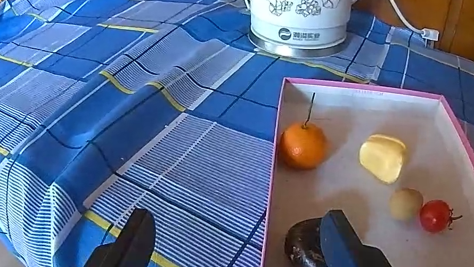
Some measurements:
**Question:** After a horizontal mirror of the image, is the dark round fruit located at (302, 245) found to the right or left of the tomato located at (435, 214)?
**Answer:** right

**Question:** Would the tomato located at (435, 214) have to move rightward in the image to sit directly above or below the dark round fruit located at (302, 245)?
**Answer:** no

